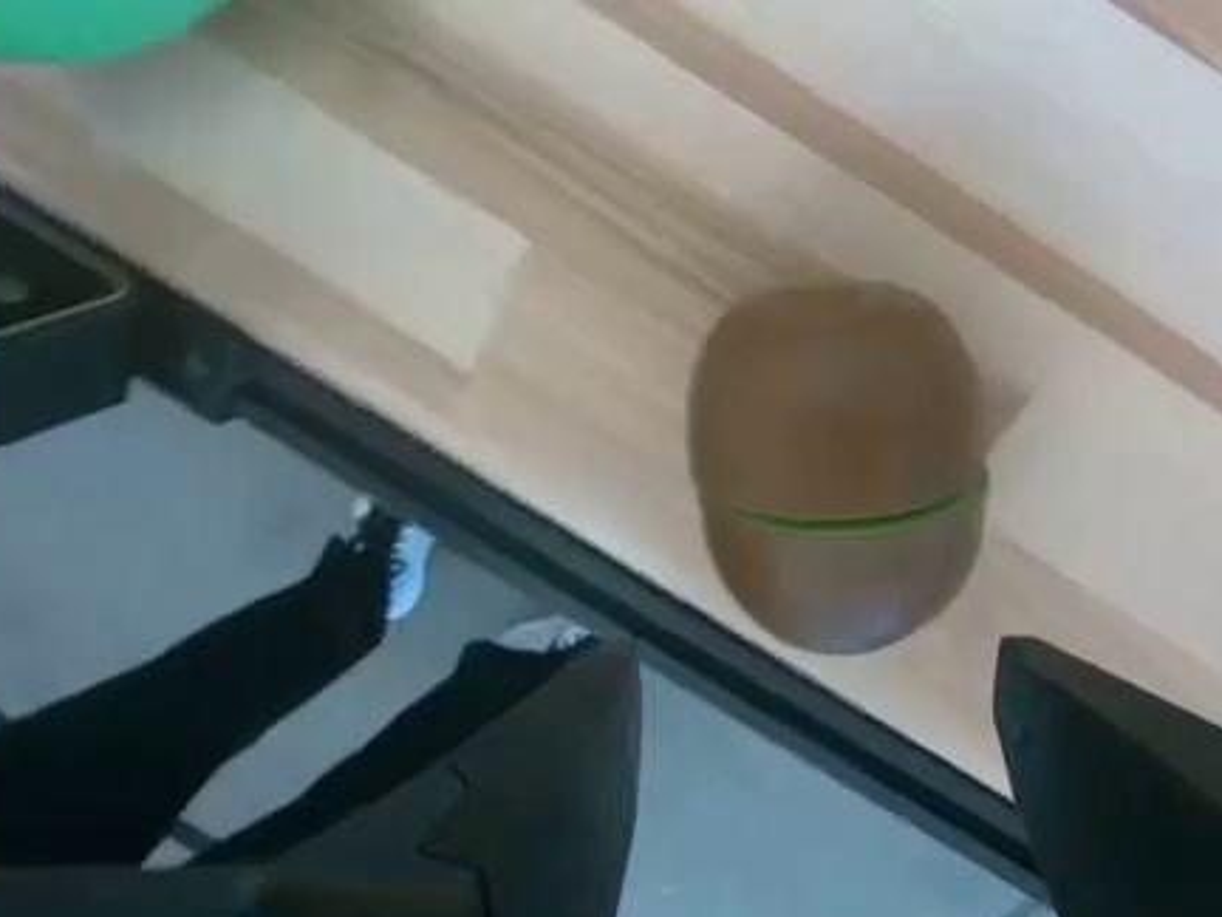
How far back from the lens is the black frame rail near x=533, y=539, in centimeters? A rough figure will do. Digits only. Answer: 21
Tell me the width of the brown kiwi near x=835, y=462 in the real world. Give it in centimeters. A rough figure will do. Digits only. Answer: 5
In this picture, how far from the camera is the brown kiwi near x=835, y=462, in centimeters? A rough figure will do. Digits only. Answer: 14
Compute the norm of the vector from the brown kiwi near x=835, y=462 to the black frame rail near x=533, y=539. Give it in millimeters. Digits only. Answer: 94
